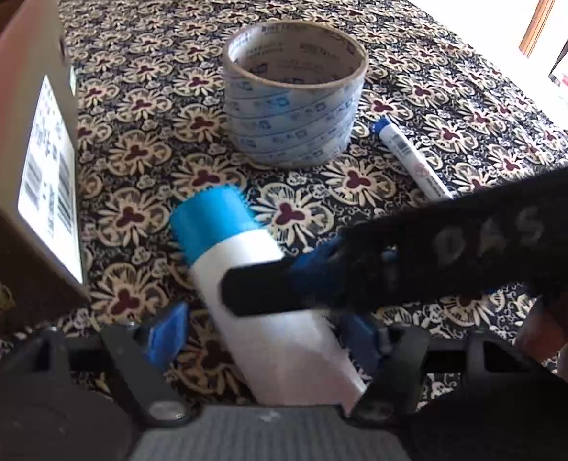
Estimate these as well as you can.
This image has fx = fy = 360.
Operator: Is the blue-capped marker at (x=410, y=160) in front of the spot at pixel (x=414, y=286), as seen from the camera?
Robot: Nope.
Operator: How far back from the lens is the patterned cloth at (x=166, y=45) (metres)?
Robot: 0.279
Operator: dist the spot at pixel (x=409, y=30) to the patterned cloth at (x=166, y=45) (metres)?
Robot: 0.256
